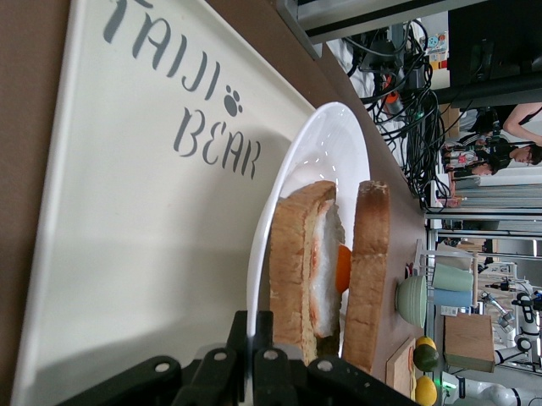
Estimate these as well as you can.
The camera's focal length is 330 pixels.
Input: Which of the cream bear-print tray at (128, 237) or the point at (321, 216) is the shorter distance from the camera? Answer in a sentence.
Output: Between the cream bear-print tray at (128, 237) and the point at (321, 216), the lens is nearest to the cream bear-print tray at (128, 237).
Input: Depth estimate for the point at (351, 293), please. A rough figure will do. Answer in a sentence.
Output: Looking through the camera, the point at (351, 293) is about 18cm away.
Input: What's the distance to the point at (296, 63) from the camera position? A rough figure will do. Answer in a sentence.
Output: The distance from the camera to the point at (296, 63) is 30cm.
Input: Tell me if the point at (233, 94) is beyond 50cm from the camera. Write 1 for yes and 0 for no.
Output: 0
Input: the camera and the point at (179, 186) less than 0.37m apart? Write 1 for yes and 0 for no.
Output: 1
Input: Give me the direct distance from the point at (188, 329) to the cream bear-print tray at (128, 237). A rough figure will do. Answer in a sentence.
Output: The cream bear-print tray at (128, 237) lies at a distance from the point at (188, 329) of about 6cm.
